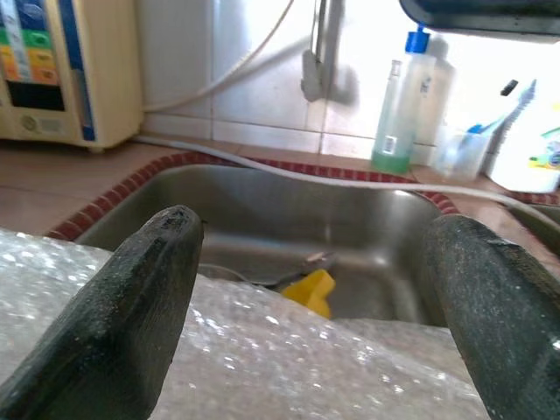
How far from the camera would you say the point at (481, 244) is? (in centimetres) 8
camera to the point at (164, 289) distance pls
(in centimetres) 7
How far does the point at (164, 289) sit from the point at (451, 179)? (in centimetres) 56
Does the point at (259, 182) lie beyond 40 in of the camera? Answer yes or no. No
